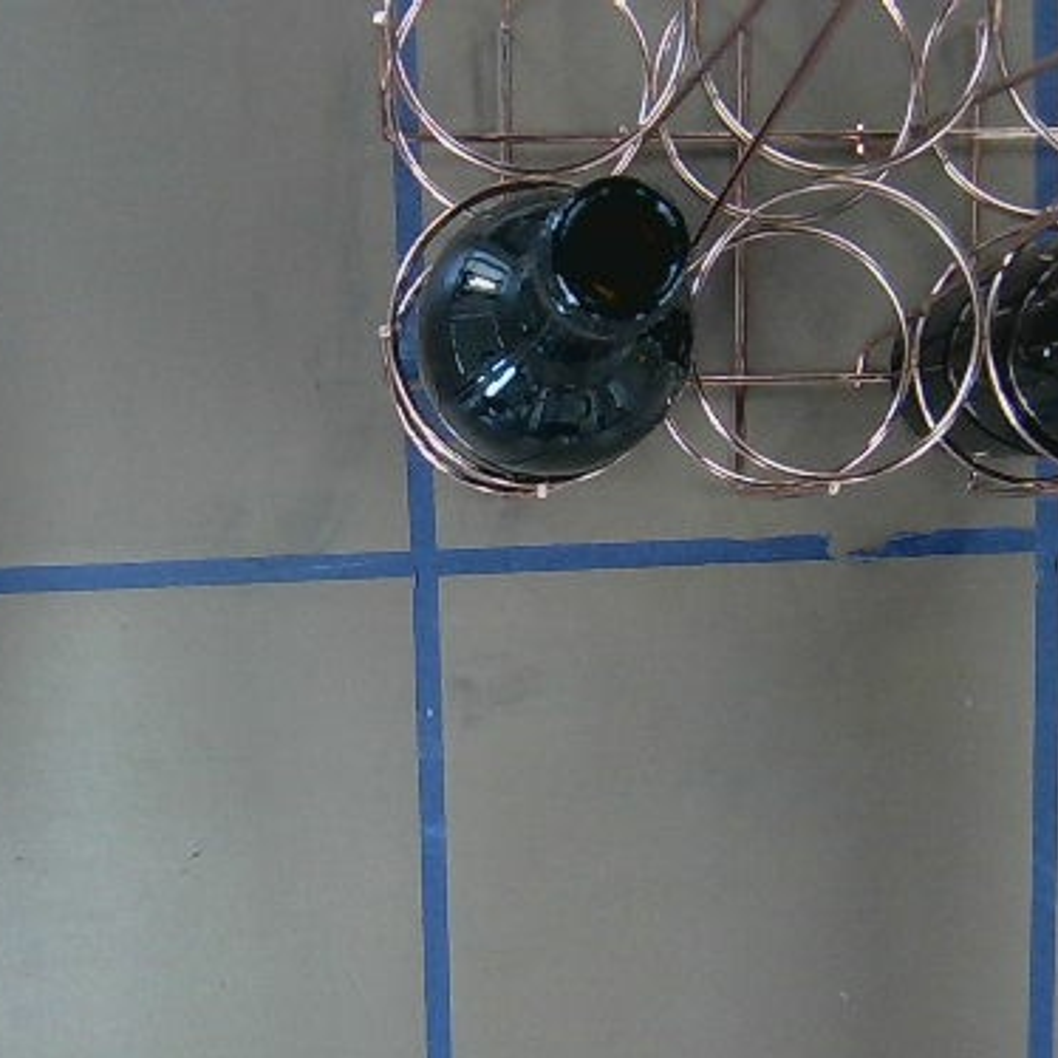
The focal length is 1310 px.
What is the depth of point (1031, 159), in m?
0.482
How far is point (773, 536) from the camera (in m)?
0.496
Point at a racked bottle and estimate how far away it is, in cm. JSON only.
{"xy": [558, 309], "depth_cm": 24.2}
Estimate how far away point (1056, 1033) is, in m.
0.516
